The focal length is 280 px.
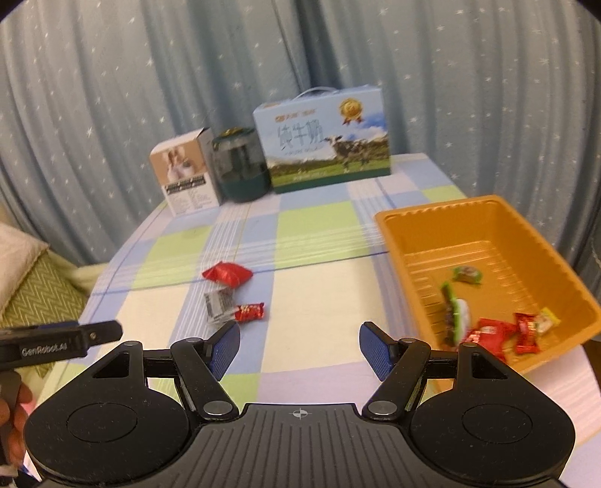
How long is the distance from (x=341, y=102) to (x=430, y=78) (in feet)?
1.160

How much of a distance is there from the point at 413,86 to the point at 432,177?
0.305 metres

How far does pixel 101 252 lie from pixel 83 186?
12.63 inches

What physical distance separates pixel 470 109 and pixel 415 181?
38.8 centimetres

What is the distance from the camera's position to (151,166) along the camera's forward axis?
2.702 feet

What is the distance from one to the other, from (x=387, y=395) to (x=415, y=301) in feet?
0.682

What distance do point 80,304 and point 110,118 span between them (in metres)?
0.760

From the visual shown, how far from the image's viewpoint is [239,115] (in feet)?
2.552

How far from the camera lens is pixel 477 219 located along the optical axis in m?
0.364

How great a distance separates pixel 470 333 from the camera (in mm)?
234

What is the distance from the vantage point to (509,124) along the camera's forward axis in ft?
2.265

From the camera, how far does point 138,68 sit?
598mm

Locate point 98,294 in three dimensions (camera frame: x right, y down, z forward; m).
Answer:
(-0.428, 0.074, 0.487)

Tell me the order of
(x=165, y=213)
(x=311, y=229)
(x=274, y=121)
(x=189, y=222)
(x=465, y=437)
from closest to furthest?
(x=465, y=437) < (x=311, y=229) < (x=274, y=121) < (x=189, y=222) < (x=165, y=213)

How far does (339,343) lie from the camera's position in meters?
0.309

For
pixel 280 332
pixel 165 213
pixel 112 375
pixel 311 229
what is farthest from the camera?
pixel 165 213

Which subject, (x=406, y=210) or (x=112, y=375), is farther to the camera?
(x=406, y=210)

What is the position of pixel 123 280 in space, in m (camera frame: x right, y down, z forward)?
(-0.367, 0.044, 0.503)

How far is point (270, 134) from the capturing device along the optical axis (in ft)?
1.825

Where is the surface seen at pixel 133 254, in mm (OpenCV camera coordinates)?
(-386, -12, 575)

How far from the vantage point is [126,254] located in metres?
0.588

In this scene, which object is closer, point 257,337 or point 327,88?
point 257,337

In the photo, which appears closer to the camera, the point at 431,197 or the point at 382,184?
the point at 431,197
